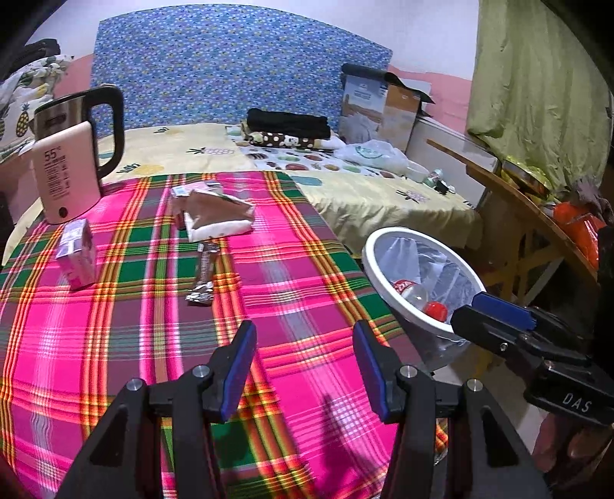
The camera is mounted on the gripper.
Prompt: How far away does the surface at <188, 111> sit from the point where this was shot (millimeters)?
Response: ~1018 mm

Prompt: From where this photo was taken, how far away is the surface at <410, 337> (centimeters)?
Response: ~26.8 cm

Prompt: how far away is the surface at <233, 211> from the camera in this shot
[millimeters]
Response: ~290 mm

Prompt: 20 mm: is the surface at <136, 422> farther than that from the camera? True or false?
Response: true

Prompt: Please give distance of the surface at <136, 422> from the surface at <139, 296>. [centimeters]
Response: ~19.3 cm

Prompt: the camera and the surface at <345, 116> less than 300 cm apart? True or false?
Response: true

